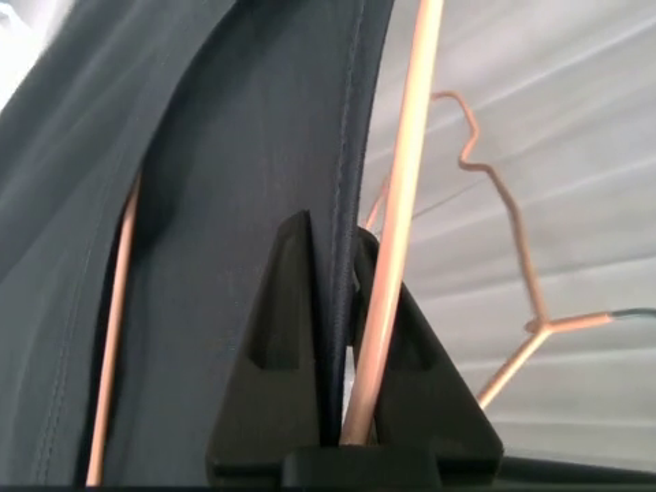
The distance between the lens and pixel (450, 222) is 0.88 m.
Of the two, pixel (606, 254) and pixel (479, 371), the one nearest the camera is pixel (606, 254).
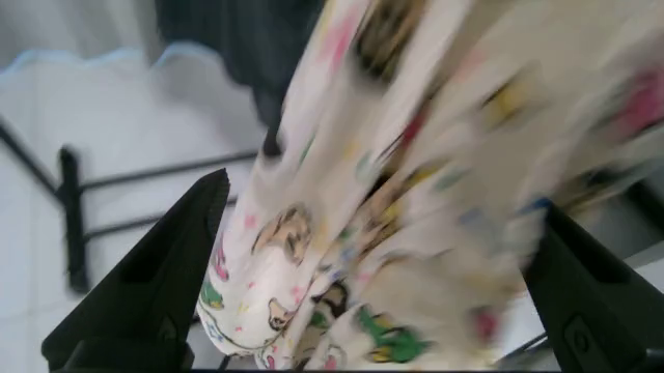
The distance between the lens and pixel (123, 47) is 1.15 m.
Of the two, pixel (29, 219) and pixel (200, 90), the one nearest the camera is pixel (29, 219).
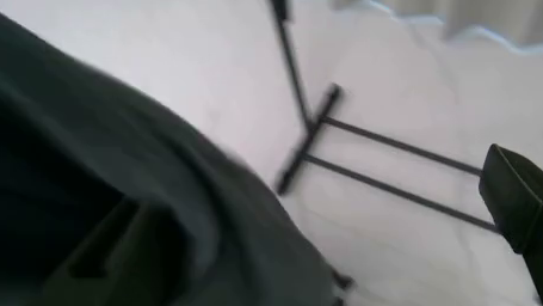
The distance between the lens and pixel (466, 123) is 1.12 m.
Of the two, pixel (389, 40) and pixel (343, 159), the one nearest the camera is pixel (343, 159).
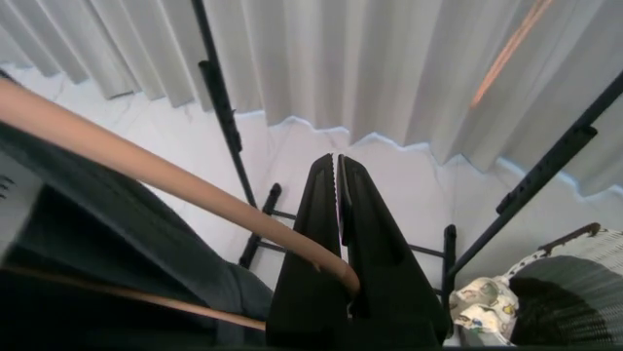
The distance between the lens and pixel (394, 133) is 1.46 m.
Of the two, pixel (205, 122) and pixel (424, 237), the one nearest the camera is pixel (424, 237).
